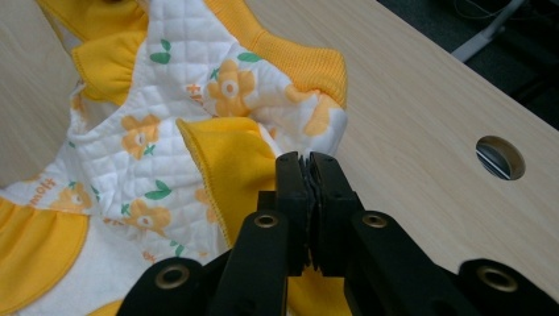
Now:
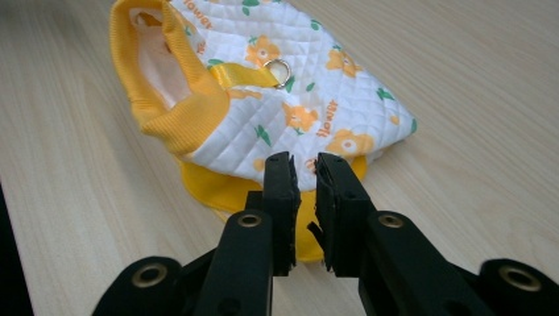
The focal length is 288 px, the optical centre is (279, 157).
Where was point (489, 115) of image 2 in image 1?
hidden
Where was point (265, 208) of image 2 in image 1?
on the gripper
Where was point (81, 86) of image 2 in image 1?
out of view
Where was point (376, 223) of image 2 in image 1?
on the gripper
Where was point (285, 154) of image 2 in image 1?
on the gripper
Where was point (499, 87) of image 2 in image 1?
hidden
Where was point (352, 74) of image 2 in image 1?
hidden
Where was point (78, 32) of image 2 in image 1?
out of view
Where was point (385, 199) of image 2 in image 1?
out of view
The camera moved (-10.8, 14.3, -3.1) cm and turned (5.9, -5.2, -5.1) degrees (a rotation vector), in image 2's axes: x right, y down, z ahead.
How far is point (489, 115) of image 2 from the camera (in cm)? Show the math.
Same point in image 1: hidden, so can't triangulate
Depth: about 23.7 cm
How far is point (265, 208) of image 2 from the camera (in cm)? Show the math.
Same point in image 1: it moves with the camera, so can't triangulate
Depth: about 7.3 cm
